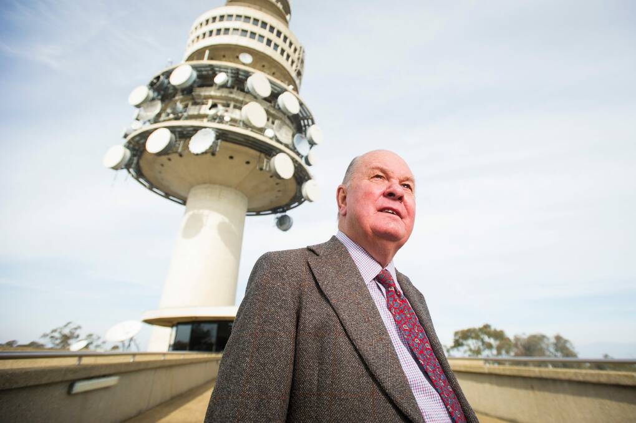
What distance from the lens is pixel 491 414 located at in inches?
285

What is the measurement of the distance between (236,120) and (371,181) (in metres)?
20.3

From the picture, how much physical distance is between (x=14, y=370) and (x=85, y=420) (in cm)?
213

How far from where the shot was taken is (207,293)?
19438mm

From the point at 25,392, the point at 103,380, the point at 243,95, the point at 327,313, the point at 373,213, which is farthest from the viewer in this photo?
the point at 243,95

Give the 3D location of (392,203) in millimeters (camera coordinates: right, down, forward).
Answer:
(645, -67, 2545)

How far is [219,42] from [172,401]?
26082 millimetres

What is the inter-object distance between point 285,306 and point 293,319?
0.09 meters

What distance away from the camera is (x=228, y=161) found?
21.2 metres

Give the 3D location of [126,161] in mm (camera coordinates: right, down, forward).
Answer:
(-13290, -3447, 20438)

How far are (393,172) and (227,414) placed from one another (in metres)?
2.20

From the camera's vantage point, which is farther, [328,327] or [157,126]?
[157,126]

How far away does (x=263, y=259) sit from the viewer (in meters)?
1.97

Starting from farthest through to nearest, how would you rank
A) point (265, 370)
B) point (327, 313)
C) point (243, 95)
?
1. point (243, 95)
2. point (327, 313)
3. point (265, 370)

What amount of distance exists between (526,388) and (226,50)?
94.4 feet

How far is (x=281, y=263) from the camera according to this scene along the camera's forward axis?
1938 millimetres

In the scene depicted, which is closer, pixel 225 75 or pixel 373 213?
pixel 373 213

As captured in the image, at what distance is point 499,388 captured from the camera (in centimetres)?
710

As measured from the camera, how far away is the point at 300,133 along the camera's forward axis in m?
26.9

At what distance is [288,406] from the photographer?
1615mm

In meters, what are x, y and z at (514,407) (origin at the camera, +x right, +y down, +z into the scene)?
(4.40, 4.39, 6.60)

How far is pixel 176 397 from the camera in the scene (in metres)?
8.85
